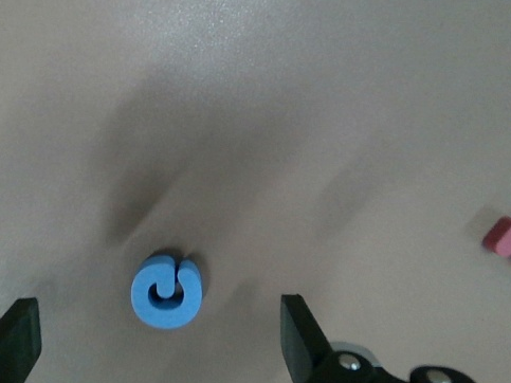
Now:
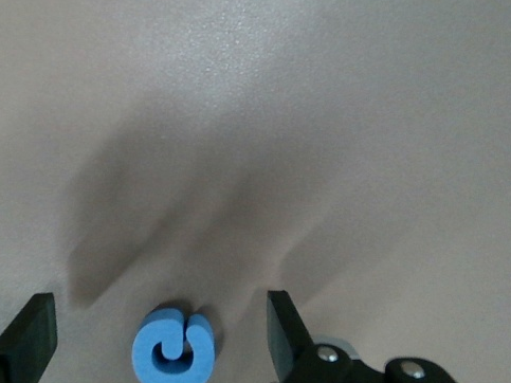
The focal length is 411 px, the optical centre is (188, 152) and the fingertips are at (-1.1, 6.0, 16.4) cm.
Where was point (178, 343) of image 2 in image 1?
[171, 284]
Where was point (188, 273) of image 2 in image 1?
[181, 225]
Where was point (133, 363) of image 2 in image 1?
[132, 301]
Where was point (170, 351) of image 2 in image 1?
[164, 291]
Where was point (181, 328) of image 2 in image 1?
[173, 271]
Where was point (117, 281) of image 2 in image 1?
[118, 233]
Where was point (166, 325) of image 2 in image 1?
[160, 268]
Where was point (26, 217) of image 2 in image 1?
[36, 179]
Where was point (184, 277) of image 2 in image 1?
[177, 228]
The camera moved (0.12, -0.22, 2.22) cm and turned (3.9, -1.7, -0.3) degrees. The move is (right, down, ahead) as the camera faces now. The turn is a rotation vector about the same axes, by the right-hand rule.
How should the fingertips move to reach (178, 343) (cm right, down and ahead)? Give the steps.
In image 1: (171, 284)
Lens distortion: small
With the camera's turn undone = (171, 284) rotated by (-3.9, 1.7, 0.3) degrees = (182, 315)
Disparity in y = 315 - 343 = -28 px
Pixels from centre = 315 - 152 = 163 px
Depth = (focal length × move down - pixels from centre × move ahead) / disparity = (411 × (-0.22) - 163 × 2.22) / (-28) = (-90.42 - 361.86) / (-28) = -452.28 / (-28) = 16.2 cm
Right of the camera = (x - centre x) × depth / focal length = (178 - 188) × 16.2 / 411 = -0.4 cm
Down from the camera = (y - centre y) × depth / focal length = (343 - 152) × 16.2 / 411 = 7.5 cm
Offset = (right, down, depth) - fingertips = (-0.4, 7.5, 16.2) - (-1.1, 6.0, 16.4) = (0.7, 1.5, -0.2) cm
Between the fingers? maybe
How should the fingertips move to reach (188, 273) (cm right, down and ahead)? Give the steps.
In image 1: (181, 225)
Lens distortion: small
With the camera's turn undone = (181, 225) rotated by (-3.9, 1.7, 0.3) degrees = (193, 254)
Disparity in y = 254 - 273 = -19 px
Pixels from centre = 254 - 152 = 102 px
Depth = (focal length × move down - pixels from centre × move ahead) / disparity = (411 × (-0.22) - 102 × 2.22) / (-19) = (-90.42 - 226.44) / (-19) = -316.86 / (-19) = 16.7 cm
Right of the camera = (x - centre x) × depth / focal length = (188 - 188) × 16.7 / 411 = 0.0 cm
Down from the camera = (y - centre y) × depth / focal length = (273 - 152) × 16.7 / 411 = 4.9 cm
Offset = (right, down, depth) - fingertips = (0.0, 4.9, 16.7) - (-1.1, 6.0, 16.4) = (1.1, -1.1, 0.3) cm
Between the fingers? maybe
